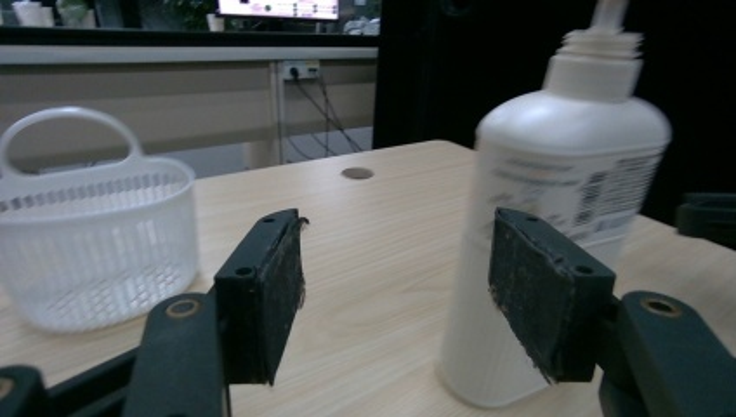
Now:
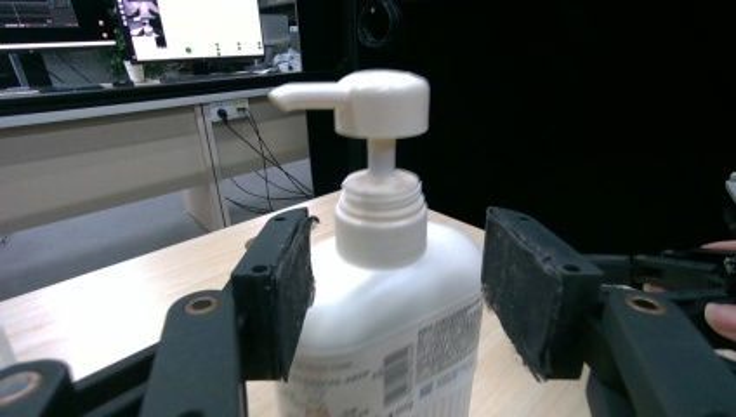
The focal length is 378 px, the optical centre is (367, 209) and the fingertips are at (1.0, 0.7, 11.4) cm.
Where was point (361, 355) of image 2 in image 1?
[581, 162]
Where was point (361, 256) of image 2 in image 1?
[581, 90]
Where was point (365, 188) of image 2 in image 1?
[596, 33]
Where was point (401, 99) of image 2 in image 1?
out of view
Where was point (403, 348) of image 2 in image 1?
[605, 172]
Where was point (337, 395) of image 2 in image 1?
[548, 194]
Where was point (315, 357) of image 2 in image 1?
[544, 154]
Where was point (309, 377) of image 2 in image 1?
[533, 177]
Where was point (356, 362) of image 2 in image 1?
[576, 168]
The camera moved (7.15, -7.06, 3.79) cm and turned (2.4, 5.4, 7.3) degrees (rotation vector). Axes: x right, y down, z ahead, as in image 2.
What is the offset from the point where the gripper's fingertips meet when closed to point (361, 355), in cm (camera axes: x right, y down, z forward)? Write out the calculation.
Same point in image 1: (581, 162)
Lens distortion: small
Corrected for the turn = (581, 162) rotated by (-2.4, -5.4, -7.3) degrees = (529, 157)
Parallax in y = 157 - 355 = -198 px
Pixels from centre = 157 - 209 = -52 px
Depth = (focal length · move down - pixels from centre · move ahead) / parallax = (378 · (-7.06) - (-52) · 3.79) / (-198) = (-2668.68 - (-197.08)) / (-198) = -2471.6 / (-198) = 12.5 cm
Right of the camera = (x - centre x) · depth / focal length = (361 - 367) · 12.5 / 378 = -0.2 cm
Down from the camera = (y - centre y) · depth / focal length = (355 - 209) · 12.5 / 378 = 4.8 cm
Offset = (right, down, depth) - fingertips = (-0.2, 4.8, 12.5) - (1.0, 0.7, 11.4) = (-1.2, 4.1, 1.1) cm
Would the fingertips close on that exact spot? no
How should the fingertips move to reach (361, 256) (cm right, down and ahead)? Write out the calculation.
Same point in image 1: (581, 90)
Lens distortion: small
Corrected for the turn = (581, 90) rotated by (-2.4, -5.4, -7.3) degrees = (519, 90)
Parallax in y = 90 - 256 = -166 px
Pixels from centre = 90 - 209 = -119 px
Depth = (focal length · move down - pixels from centre · move ahead) / parallax = (378 · (-7.06) - (-119) · 3.79) / (-166) = (-2668.68 - (-451.01)) / (-166) = -2217.67 / (-166) = 13.4 cm
Right of the camera = (x - centre x) · depth / focal length = (361 - 367) · 13.4 / 378 = -0.2 cm
Down from the camera = (y - centre y) · depth / focal length = (256 - 209) · 13.4 / 378 = 1.7 cm
Offset = (right, down, depth) - fingertips = (-0.2, 1.7, 13.4) - (1.0, 0.7, 11.4) = (-1.2, 1.0, 2.0) cm
Would the fingertips close on that exact spot? no
